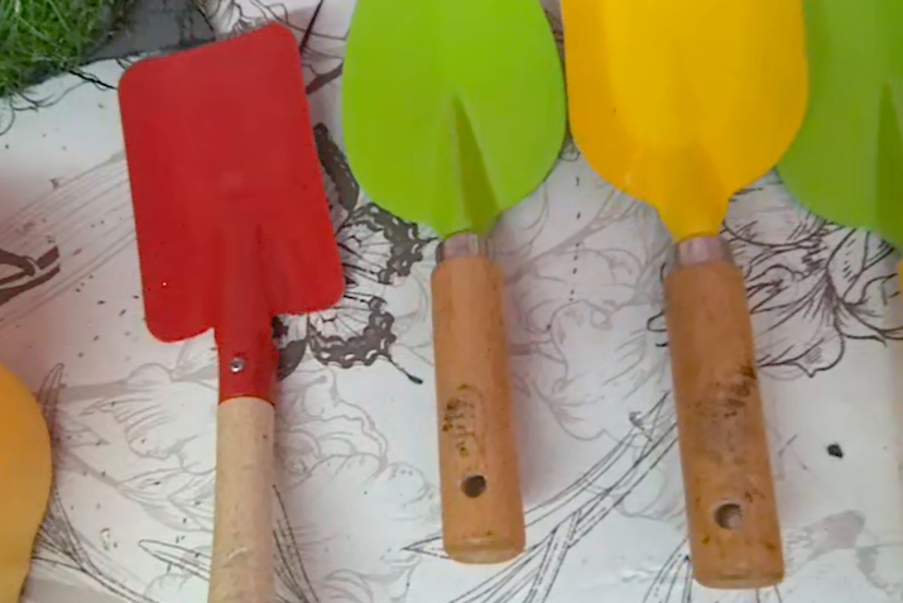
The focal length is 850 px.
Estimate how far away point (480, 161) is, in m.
0.268
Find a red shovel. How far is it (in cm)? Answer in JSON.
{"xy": [224, 164], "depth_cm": 27.9}
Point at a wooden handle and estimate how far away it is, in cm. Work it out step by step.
Location: (721, 427)
Opposite edges: (702, 238), (740, 588)
Span in the image = √((740 − 702)² + (588 − 238)²) = 352 px
True span ≈ 8.7 cm
Depth = focal length × true span / span in the image = 850 × 8.7 / 352 = 21.0 cm
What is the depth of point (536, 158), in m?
0.264
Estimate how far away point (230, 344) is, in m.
0.264
